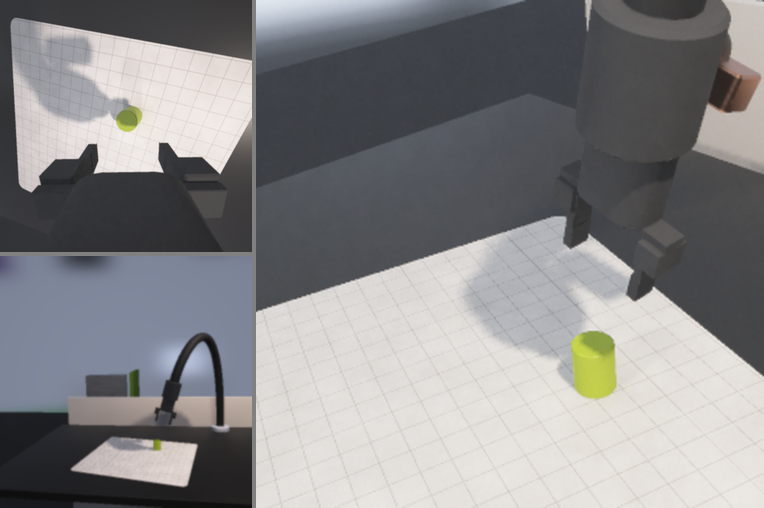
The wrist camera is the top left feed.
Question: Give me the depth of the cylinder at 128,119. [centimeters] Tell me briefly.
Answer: In camera coordinates, the cylinder at 128,119 has a depth of 19.7 centimetres.

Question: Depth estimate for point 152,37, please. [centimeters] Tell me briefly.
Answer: Point 152,37 sits 19.7 centimetres from the camera.

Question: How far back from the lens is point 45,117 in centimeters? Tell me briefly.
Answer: From where the picture was taken, point 45,117 is about 29.1 centimetres away.

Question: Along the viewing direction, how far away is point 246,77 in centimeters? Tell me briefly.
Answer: The z-distance from the camera to point 246,77 is 17.9 centimetres.

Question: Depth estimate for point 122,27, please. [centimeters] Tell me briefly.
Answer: From the viewpoint of this photo, point 122,27 is 20.5 centimetres away.

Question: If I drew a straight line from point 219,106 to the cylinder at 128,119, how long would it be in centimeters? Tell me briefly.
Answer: The distance separating point 219,106 and the cylinder at 128,119 is roughly 12.9 centimetres.

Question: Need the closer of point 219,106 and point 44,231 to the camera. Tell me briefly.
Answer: Of point 44,231 and point 219,106, the one nearer the lens is point 219,106.

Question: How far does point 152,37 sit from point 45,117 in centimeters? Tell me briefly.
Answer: Point 45,117 and point 152,37 sit about 25.1 centimetres from each other.

